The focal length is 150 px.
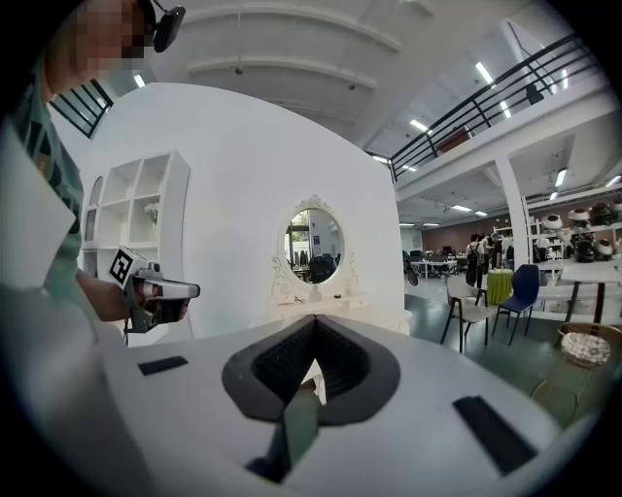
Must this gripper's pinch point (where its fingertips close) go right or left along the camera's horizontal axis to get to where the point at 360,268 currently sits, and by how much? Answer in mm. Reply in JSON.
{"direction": "right", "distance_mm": 387}

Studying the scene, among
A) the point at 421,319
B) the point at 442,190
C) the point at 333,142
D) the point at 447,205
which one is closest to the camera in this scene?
the point at 333,142

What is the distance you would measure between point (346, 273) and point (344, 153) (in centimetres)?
108.6

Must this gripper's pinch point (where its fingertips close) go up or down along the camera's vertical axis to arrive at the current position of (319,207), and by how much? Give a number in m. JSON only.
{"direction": "up", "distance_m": 0.343}

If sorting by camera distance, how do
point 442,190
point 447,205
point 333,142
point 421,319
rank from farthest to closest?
point 447,205
point 442,190
point 421,319
point 333,142

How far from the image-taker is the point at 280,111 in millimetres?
1117

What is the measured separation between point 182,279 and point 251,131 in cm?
130.8

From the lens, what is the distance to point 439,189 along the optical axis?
8.616 ft

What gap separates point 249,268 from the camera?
37.13 inches

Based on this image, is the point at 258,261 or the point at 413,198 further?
the point at 413,198

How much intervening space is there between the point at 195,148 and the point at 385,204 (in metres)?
1.792

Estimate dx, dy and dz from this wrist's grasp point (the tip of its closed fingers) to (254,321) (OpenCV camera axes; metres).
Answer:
(-0.389, 0.457, 0.767)

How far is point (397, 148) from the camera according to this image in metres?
4.234

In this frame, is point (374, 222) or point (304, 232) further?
point (374, 222)

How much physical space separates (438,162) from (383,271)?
259.3 centimetres

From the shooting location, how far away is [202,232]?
2.919ft

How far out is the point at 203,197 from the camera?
906 mm

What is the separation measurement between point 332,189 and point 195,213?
1.071m

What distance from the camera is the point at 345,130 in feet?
14.574

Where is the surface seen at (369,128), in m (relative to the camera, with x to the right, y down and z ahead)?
(1.839, -3.831, 3.875)

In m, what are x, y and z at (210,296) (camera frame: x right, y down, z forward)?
(-0.711, 0.354, 0.859)

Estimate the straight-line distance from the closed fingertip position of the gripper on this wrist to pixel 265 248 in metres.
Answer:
0.933

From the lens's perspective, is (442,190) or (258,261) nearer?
(258,261)

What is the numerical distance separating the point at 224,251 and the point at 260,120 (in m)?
1.199

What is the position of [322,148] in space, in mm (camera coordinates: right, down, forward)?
(77, -874, 1171)

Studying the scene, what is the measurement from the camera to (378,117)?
3448 mm

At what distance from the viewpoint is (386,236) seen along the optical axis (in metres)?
1.283
